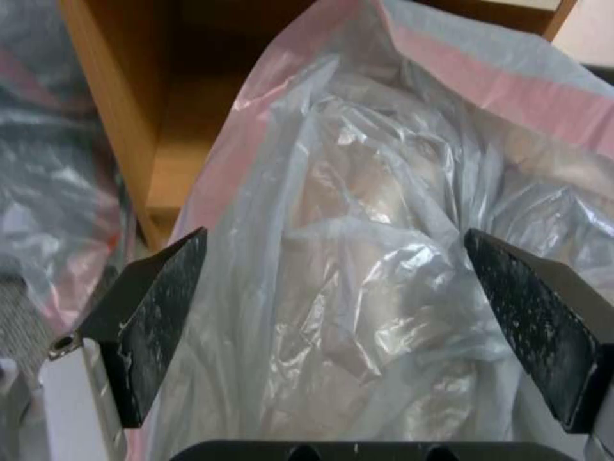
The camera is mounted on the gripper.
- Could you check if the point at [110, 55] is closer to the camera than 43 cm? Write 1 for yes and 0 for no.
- 1
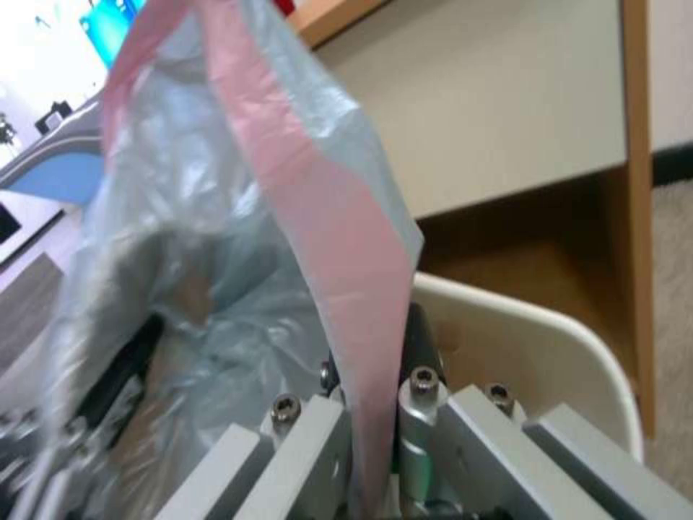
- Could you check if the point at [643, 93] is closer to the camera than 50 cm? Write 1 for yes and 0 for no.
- 1
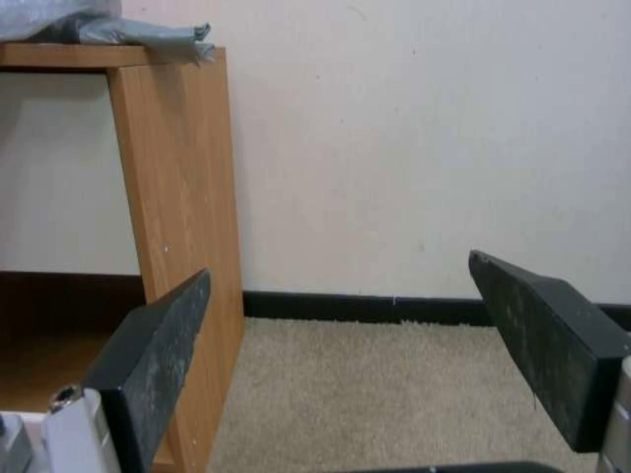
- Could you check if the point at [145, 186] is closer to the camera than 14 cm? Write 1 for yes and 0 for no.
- 0
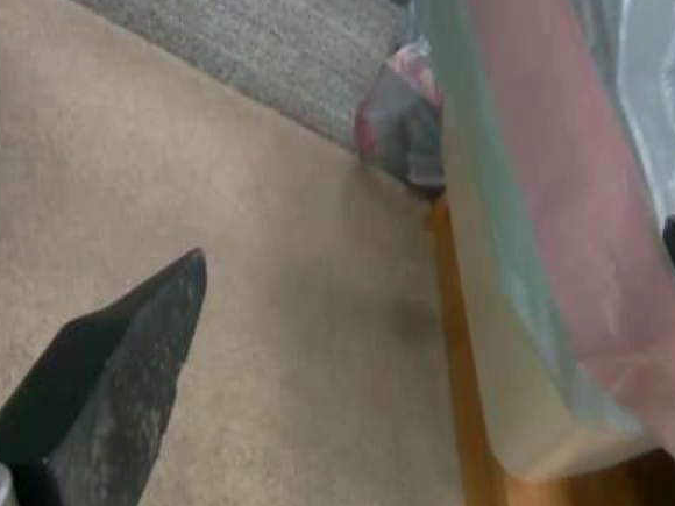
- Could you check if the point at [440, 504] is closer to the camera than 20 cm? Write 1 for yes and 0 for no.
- 0
